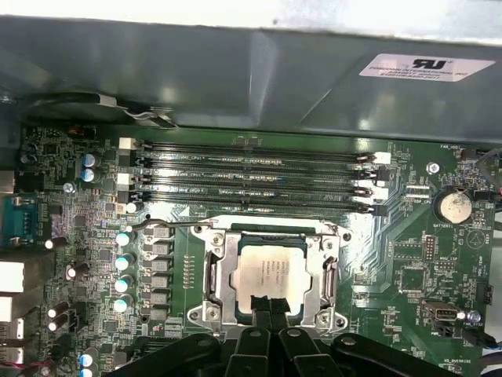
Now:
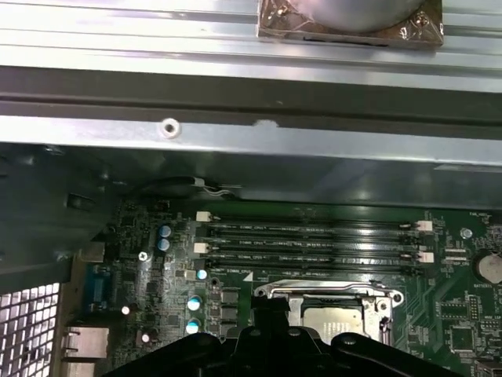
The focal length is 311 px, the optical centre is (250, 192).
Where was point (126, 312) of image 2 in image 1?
[50, 246]
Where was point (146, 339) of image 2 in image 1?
[73, 273]
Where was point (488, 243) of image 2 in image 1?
[456, 180]
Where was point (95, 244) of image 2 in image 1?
[1, 173]
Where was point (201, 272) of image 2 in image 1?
[130, 205]
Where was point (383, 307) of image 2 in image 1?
[330, 246]
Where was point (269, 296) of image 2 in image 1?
[206, 232]
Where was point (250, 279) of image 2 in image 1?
[186, 214]
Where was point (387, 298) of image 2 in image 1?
[334, 237]
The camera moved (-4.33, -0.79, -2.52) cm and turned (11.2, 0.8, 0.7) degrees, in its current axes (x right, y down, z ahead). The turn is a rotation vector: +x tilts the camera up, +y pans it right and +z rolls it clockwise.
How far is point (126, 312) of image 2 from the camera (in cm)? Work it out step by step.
Same point in image 1: (50, 246)
Lens distortion: small
With the camera's turn undone = (50, 246) rotated by (-11.2, -0.8, -0.7) degrees = (33, 315)
Parallax in x = 33 - 126 = -93 px
Pixels from centre = 33 - 250 = -217 px
Depth = (focal length · move right - pixels from centre · move ahead) / parallax = (311 · (-4.33) - (-217) · (-2.52)) / (-93) = (-1346.63 - 546.84) / (-93) = -1893.47 / (-93) = 20.4 cm
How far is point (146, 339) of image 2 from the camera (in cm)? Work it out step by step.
Same point in image 1: (73, 273)
Lens distortion: small
With the camera's turn undone = (73, 273) rotated by (-11.2, -0.8, -0.7) degrees = (55, 346)
Parallax in x = 55 - 146 = -91 px
Pixels from centre = 55 - 250 = -195 px
Depth = (focal length · move right - pixels from centre · move ahead) / parallax = (311 · (-4.33) - (-195) · (-2.52)) / (-91) = (-1346.63 - 491.4) / (-91) = -1838.03 / (-91) = 20.2 cm
